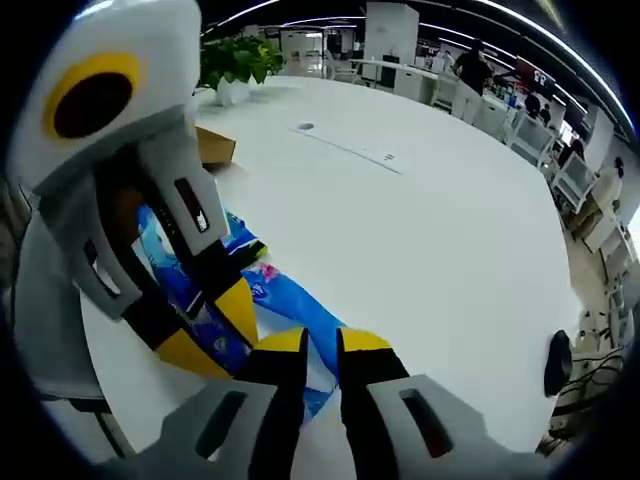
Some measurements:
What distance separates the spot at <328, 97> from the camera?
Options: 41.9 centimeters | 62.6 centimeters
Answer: 62.6 centimeters
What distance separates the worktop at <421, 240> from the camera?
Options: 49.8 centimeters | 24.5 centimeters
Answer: 24.5 centimeters
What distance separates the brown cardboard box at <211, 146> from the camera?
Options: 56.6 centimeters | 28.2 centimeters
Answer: 28.2 centimeters
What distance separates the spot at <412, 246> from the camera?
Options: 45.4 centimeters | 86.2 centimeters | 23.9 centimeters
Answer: 23.9 centimeters
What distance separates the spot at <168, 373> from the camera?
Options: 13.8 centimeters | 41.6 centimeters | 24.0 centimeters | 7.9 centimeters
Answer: 13.8 centimeters
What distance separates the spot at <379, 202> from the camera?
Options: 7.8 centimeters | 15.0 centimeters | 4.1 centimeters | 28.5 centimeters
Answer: 28.5 centimeters
